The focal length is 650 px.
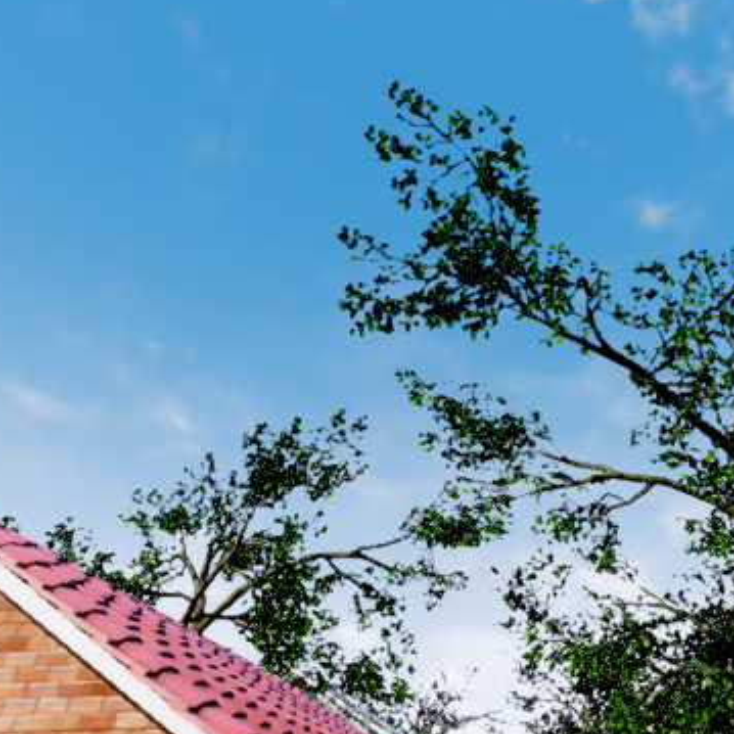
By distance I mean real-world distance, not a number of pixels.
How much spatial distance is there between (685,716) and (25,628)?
34.3ft

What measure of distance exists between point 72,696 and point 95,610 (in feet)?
2.20

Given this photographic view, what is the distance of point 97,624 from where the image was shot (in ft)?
20.5

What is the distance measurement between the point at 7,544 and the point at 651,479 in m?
12.2

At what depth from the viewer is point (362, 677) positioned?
85.5 ft

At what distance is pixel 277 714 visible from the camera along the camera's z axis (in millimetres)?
7719

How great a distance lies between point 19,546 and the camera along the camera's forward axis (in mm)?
7143

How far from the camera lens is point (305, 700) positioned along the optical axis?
12.5 metres

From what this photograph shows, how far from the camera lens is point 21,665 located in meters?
6.46

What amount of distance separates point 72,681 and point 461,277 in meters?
7.79

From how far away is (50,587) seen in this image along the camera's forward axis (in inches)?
259

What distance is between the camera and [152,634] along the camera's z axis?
7.33 meters

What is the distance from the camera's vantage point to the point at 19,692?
6314 millimetres

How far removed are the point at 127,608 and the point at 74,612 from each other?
206cm

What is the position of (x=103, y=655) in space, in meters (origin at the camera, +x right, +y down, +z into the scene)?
(-2.09, 2.36, 5.94)

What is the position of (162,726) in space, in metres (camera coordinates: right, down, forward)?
(-1.56, 2.87, 5.74)

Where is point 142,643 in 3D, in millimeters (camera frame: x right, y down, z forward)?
(-1896, 2419, 6308)
